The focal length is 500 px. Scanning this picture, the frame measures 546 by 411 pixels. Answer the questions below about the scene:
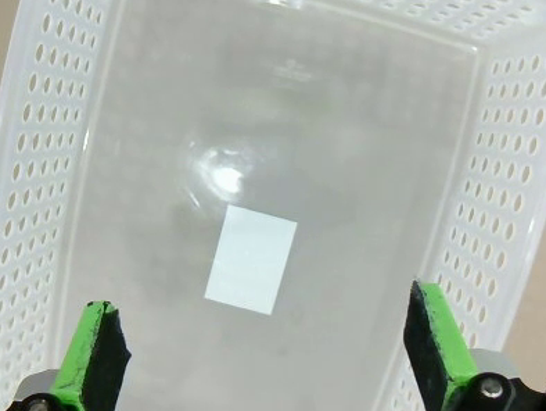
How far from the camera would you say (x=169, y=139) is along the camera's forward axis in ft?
0.80

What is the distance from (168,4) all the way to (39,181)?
106 millimetres

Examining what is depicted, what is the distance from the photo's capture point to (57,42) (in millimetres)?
189

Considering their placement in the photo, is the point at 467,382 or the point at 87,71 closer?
the point at 467,382

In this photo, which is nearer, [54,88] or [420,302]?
[420,302]

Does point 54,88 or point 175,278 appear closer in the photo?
point 54,88

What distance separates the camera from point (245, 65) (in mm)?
239

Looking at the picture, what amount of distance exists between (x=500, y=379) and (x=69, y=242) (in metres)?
0.22

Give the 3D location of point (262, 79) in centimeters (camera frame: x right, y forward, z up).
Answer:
(-0.5, 24.0, 6.1)

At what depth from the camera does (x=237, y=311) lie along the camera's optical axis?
26.0 cm

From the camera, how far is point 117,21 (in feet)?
0.76

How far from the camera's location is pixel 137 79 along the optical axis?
238 mm

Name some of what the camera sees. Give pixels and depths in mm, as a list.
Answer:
- white label (251, 260): 255 mm

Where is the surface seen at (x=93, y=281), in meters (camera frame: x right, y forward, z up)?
(-0.095, 0.255, -0.041)

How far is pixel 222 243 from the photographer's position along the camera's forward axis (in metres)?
0.25

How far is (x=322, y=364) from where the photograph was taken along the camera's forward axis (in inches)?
10.51

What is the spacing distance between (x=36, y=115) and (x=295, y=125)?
12.1 cm

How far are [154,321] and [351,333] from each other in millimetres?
105
